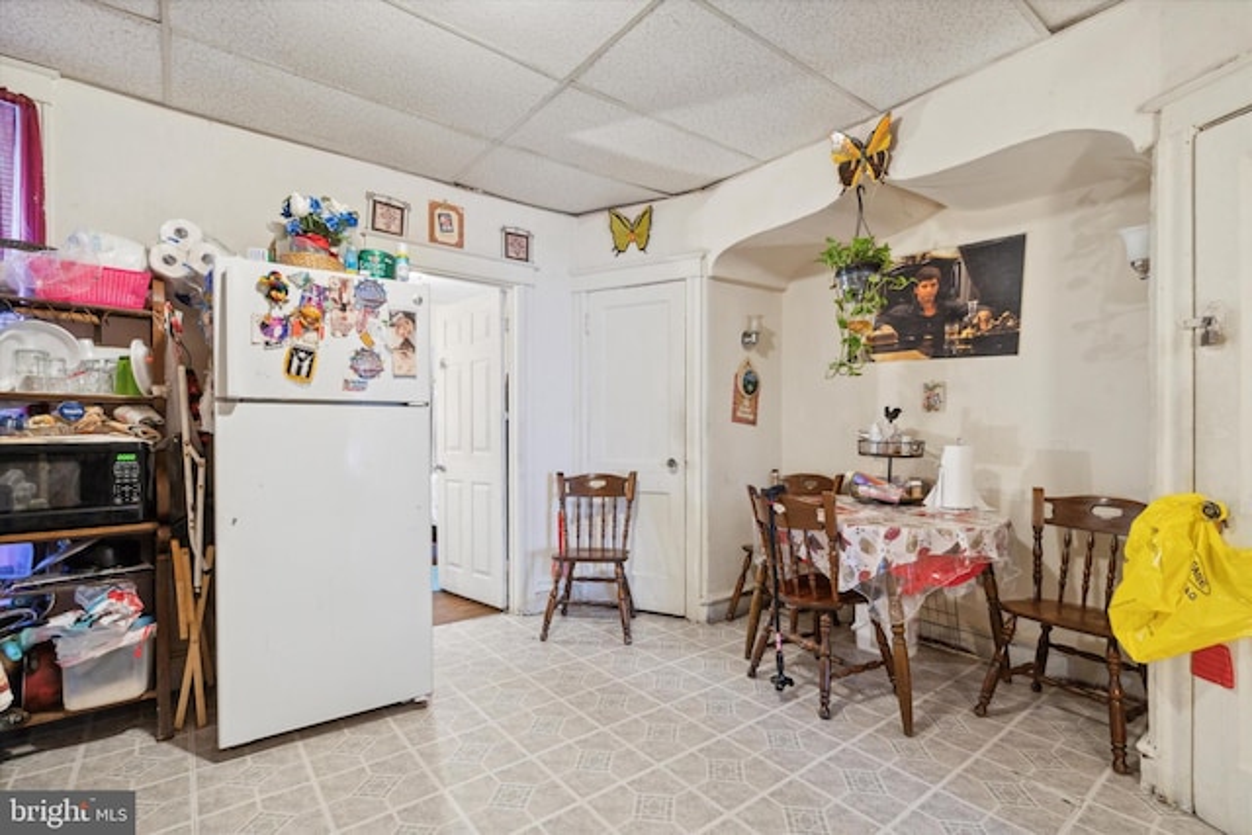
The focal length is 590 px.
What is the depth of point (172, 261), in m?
2.287
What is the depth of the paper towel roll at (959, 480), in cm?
260.7
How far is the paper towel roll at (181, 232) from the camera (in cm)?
232.4
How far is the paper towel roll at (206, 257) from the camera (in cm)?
232.6
